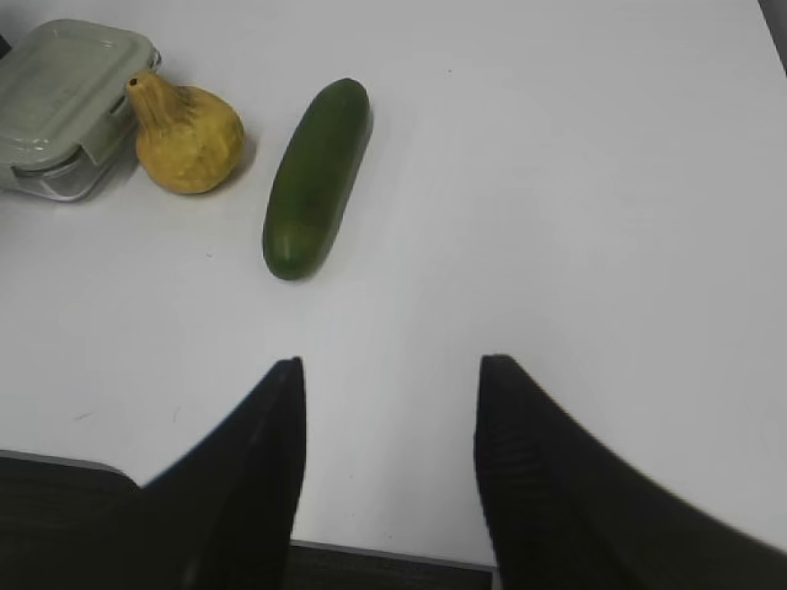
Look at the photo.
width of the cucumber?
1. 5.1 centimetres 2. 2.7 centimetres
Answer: 1
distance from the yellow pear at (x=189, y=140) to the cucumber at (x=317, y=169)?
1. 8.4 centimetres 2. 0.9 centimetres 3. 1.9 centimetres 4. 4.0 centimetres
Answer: 1
